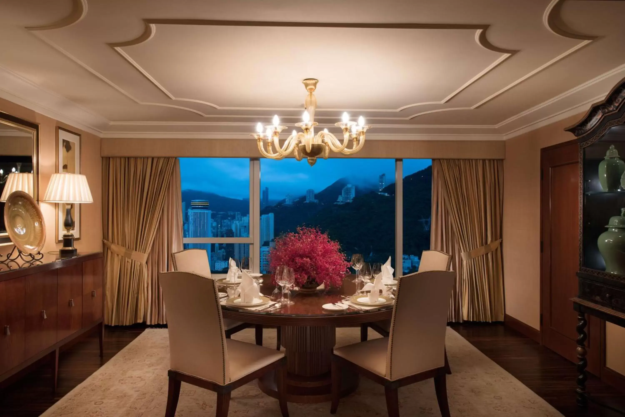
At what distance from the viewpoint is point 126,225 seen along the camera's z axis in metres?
4.91

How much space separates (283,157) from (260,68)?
0.68 metres

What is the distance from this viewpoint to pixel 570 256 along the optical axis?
12.6ft

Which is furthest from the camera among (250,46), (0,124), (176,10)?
(0,124)

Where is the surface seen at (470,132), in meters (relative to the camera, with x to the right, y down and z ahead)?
(1.85, -0.89, 4.91)

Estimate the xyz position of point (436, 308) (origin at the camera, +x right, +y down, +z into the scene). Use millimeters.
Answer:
(721, 582, 2453)

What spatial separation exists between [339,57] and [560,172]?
2.56 meters

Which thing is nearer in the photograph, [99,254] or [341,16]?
[341,16]

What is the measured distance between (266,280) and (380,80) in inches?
74.7

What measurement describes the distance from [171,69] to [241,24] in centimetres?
97

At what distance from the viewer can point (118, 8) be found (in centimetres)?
207

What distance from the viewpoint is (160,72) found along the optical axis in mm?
3033

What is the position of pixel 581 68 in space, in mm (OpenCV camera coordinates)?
(1835, -956, 2871)

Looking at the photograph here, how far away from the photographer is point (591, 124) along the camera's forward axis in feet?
9.32

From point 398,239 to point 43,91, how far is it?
12.9 ft

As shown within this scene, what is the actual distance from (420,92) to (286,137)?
177 cm

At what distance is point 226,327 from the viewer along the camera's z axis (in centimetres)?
332

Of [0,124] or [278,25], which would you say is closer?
[278,25]

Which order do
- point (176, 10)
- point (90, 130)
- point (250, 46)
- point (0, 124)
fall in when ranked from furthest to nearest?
point (90, 130)
point (0, 124)
point (250, 46)
point (176, 10)

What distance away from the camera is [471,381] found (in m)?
3.33

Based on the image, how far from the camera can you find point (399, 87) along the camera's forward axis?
134 inches

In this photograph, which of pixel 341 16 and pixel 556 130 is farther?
pixel 556 130

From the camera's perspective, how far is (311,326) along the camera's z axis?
2.74 m
